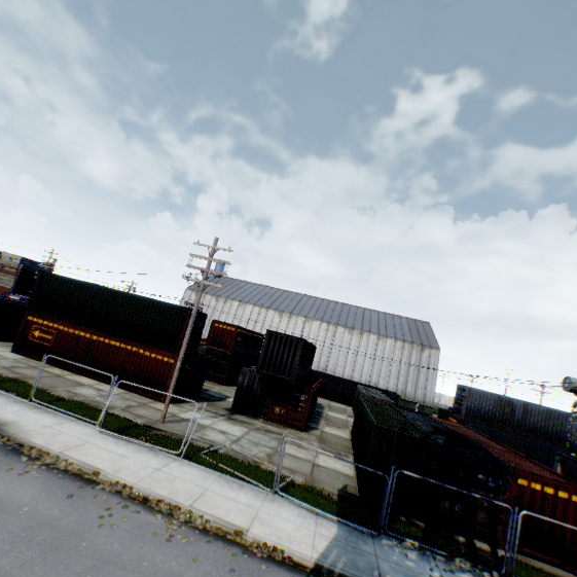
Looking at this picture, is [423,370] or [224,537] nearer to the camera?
[224,537]

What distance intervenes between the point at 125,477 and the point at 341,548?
6.87m

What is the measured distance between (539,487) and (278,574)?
10.9m

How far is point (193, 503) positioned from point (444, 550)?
8542 millimetres

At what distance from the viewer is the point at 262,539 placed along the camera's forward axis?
8832 mm

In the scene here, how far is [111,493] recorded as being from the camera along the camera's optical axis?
365 inches

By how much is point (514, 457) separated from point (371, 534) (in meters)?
10.3

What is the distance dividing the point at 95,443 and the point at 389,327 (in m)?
56.1

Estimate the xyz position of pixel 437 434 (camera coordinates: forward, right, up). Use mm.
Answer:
(16862, 7537, -7506)

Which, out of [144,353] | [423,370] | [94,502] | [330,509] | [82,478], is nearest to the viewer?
[94,502]

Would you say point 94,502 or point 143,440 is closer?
point 94,502

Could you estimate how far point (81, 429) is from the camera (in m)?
12.6

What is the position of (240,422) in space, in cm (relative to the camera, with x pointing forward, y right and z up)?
(2011, -303, -841)

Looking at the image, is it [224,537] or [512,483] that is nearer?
[224,537]

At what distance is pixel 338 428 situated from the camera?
26.4 meters

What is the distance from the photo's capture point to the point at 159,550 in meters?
7.55

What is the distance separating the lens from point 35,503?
7.92 metres

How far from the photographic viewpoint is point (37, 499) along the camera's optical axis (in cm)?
809

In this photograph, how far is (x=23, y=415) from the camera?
488 inches

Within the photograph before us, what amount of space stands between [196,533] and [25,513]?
13.7ft

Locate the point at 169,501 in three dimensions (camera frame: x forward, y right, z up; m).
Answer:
(9.40, -3.53, -6.33)

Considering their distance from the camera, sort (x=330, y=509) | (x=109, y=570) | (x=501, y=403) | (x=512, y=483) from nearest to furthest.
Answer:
(x=109, y=570)
(x=330, y=509)
(x=512, y=483)
(x=501, y=403)

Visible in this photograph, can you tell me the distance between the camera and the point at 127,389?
20.1 meters
